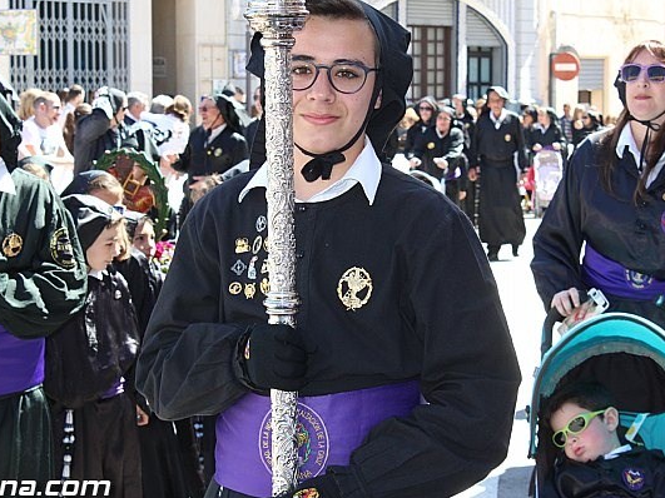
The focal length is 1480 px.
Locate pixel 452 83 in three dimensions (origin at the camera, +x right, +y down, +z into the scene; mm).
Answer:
(2816, -3887, 34758)

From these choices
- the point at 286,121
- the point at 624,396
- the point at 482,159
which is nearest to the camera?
the point at 286,121

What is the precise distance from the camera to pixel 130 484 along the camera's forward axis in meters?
5.93

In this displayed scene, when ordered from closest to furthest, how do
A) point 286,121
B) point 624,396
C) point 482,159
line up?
point 286,121 < point 624,396 < point 482,159

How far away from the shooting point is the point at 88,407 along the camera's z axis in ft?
18.9

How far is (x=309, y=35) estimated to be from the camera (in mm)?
3231

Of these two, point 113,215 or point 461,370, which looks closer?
point 461,370

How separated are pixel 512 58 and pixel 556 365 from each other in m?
30.8

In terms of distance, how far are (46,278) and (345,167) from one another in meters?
2.23

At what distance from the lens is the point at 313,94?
319cm

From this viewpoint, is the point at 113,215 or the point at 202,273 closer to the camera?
the point at 202,273

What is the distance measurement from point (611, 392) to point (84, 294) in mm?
1999

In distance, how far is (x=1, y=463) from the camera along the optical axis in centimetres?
524

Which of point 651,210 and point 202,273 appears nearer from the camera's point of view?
point 202,273

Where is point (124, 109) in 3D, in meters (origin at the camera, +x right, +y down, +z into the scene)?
(-2.12, -1.42, 15.10)

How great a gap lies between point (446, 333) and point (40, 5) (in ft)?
75.4

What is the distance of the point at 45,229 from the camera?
528 cm

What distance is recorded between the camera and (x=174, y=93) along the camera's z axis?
1135 inches

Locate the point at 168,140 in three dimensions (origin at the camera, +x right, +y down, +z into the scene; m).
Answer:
(-1.77, -1.17, 15.96)

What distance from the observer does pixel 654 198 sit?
5835 mm

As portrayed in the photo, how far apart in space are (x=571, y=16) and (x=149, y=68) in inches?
610

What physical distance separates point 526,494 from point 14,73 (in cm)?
1866

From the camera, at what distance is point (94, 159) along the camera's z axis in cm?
1356
